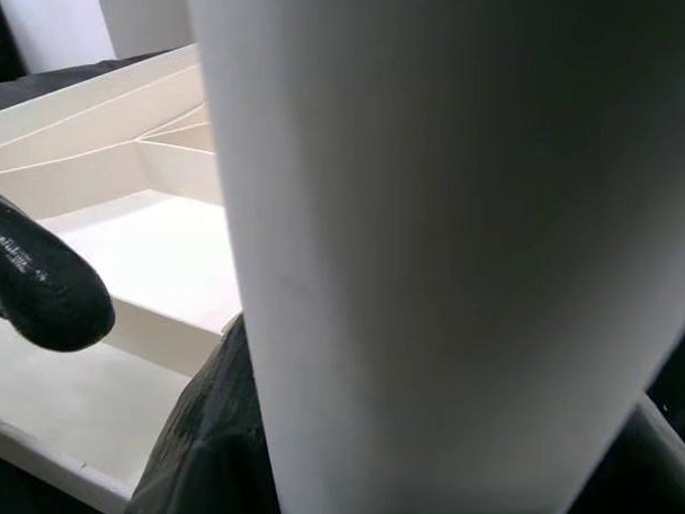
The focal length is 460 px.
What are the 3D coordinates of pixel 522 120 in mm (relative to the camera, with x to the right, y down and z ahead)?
(17, -13, 42)

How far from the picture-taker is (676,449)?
62mm

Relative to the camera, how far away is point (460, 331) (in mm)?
51

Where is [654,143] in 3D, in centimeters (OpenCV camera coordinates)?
(3.0, -1.1, 4.3)

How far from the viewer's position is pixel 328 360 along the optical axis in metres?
0.056

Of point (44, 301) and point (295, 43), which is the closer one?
point (295, 43)

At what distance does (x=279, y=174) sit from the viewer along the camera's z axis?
51 mm

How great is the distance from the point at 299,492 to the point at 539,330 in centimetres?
3.9

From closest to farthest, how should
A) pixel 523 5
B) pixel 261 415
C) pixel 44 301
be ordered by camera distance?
pixel 523 5 < pixel 261 415 < pixel 44 301

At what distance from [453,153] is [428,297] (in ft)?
0.051

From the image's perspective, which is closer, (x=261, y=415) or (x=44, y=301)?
(x=261, y=415)

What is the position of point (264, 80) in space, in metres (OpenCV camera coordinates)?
(-0.008, -0.019, 0.048)

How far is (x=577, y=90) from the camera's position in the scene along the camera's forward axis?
4.0 centimetres

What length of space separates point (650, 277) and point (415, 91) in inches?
1.36

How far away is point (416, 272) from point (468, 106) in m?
0.018

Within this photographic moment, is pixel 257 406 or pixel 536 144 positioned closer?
pixel 536 144

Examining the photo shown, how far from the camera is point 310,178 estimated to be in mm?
49

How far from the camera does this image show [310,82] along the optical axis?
1.79 inches

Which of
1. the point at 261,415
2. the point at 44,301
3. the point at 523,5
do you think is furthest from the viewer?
the point at 44,301

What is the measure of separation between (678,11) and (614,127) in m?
0.011

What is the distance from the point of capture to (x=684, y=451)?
0.062 metres

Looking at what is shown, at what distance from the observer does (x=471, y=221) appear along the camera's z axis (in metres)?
0.046
